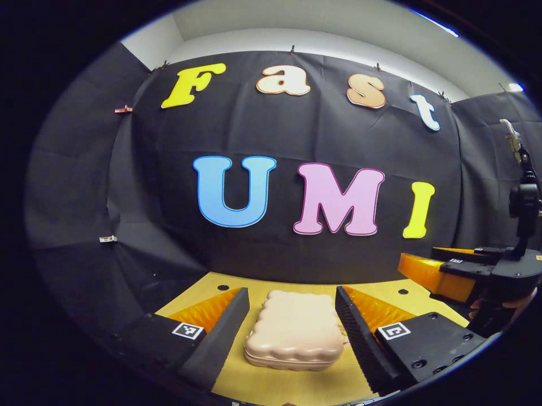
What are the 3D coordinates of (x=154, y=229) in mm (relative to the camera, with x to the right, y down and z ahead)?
(-664, 165, 863)

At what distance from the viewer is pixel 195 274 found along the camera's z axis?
0.918 metres

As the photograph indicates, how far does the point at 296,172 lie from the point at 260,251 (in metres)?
0.447

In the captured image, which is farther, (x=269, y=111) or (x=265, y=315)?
(x=269, y=111)

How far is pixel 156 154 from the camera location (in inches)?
32.29

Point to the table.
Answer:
(293, 385)

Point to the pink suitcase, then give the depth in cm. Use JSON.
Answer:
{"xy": [294, 331], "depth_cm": 37.2}

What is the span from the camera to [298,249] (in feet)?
2.644

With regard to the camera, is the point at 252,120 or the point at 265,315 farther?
the point at 252,120

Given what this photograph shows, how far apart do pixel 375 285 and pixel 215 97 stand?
1437 millimetres

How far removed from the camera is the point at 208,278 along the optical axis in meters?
0.889

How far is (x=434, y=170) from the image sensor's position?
63.5 cm

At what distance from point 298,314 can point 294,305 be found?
0.165ft

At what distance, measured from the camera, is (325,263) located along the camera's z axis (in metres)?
0.790

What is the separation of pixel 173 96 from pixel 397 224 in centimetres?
148.0

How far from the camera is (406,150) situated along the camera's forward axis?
666 mm

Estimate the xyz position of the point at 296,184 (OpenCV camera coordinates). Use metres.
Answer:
(0.110, -0.090, 0.770)

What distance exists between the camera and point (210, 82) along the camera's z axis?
31.07 inches
